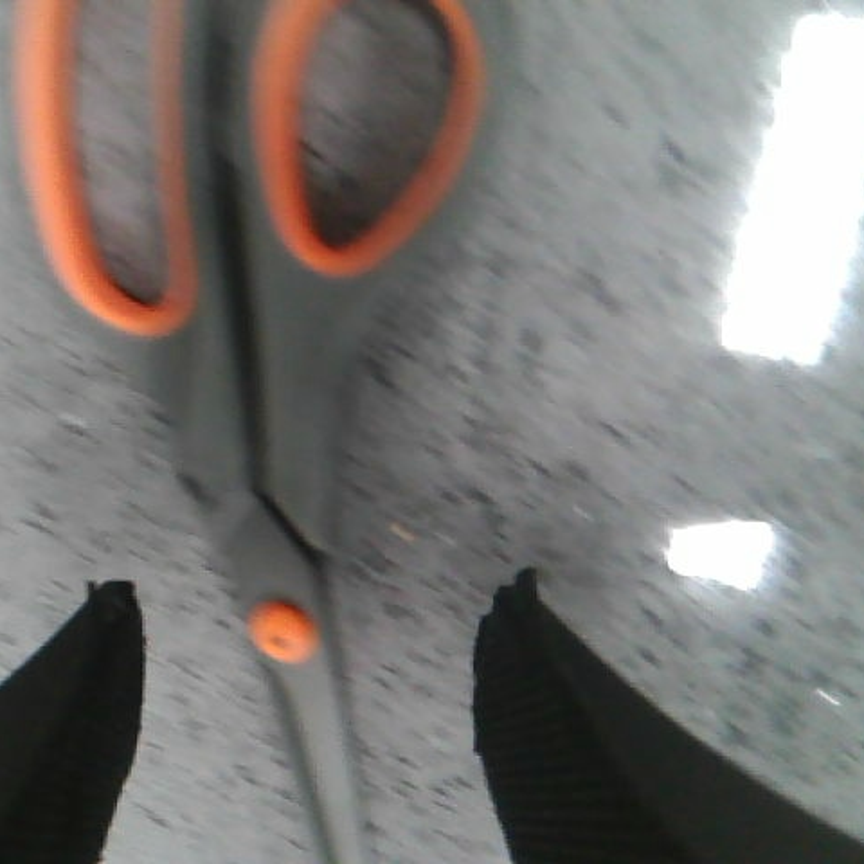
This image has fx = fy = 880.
Operator: What's the distance between the gripper's fingertips and the scissors @ [247, 341]? Use mm. A rough figure will do. Leave out the unit.
Robot: 54
